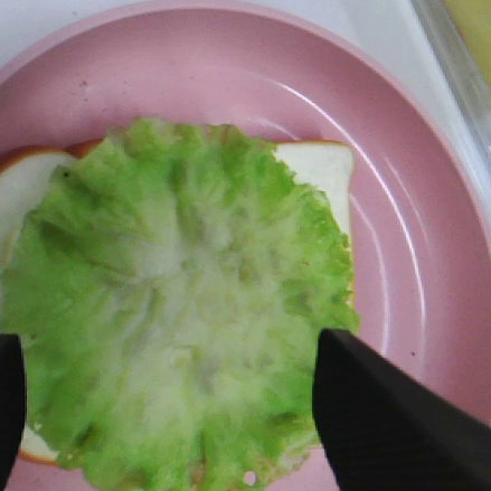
Is the plate at (198, 60) to the gripper's left or to its right?
Options: left | right
Answer: right
I'm the arm. In my wrist camera, how far is the plate at (198, 60) above or below where I'm pointing?
Options: down: 5.8 cm | up: 5.8 cm
Answer: up: 5.8 cm
How much distance separates the camera from the plate at (198, 60)?
Options: 35.5 cm | 19.1 cm
Answer: 19.1 cm
